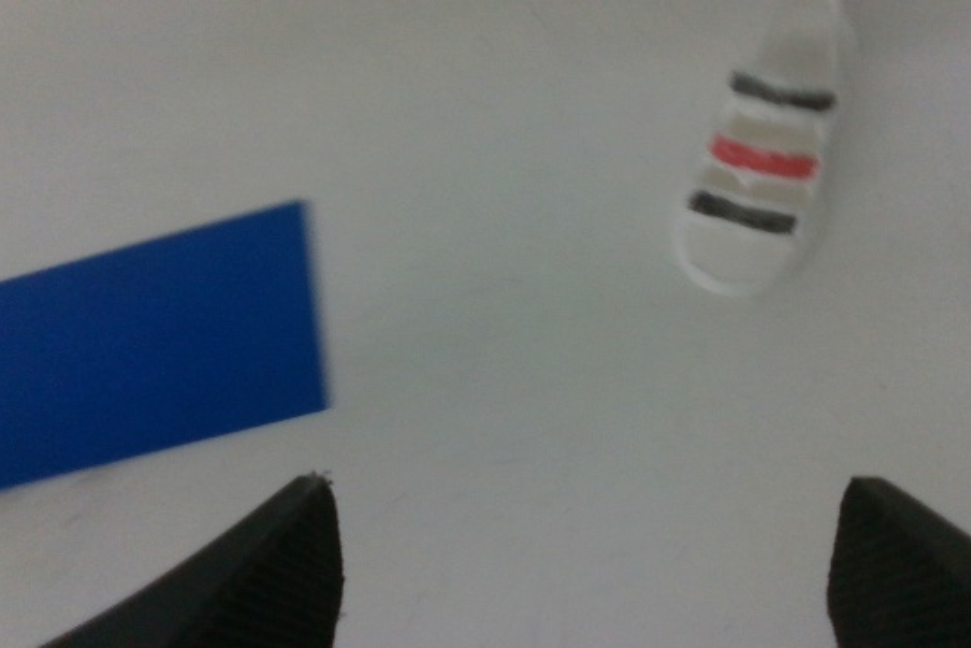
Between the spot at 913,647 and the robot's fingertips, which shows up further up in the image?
the robot's fingertips
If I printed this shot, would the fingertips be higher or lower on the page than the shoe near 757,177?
lower
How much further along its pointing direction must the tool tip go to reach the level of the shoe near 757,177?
~20.1 centimeters
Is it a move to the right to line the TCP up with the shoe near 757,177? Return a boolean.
true
